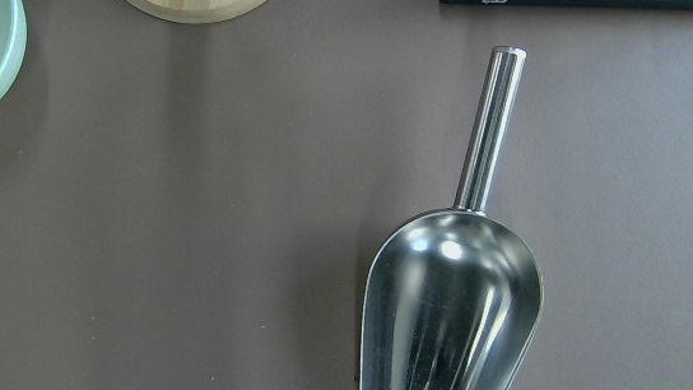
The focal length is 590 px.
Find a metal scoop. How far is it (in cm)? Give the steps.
Pixel: (454, 293)
Endpoints: (397, 231), (535, 265)
Apparent span = sqrt((535 - 397)^2 + (265 - 231)^2) = 142 px
True span: about 7.7 cm
Depth = focal length * true span / apparent span = 590 * 7.7 / 142 = 32.0 cm
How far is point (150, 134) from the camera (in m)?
0.38
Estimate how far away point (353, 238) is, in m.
0.37
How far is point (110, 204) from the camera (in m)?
0.37
